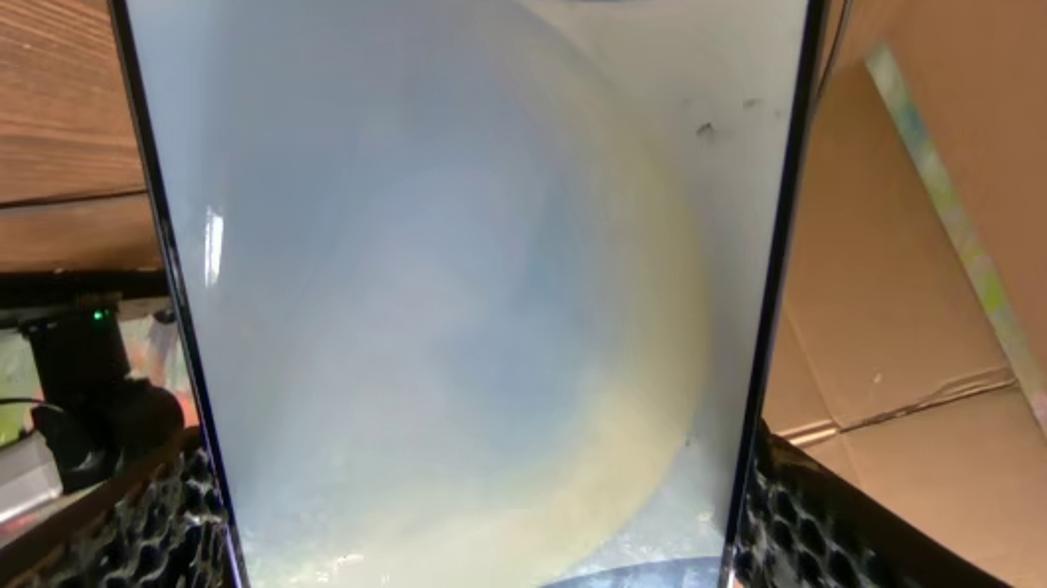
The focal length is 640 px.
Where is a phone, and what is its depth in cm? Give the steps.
Position in the image: (471, 72)
Edge pixels: (159, 232), (787, 232)
Span in the image = 787 - 159 = 628 px
Actual span ≈ 7.4 cm
Distance = focal length * actual span / span in the image = 640 * 7.4 / 628 = 7.5 cm
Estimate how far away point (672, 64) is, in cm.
7.0
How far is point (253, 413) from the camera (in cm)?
8.2
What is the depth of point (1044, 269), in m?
0.63
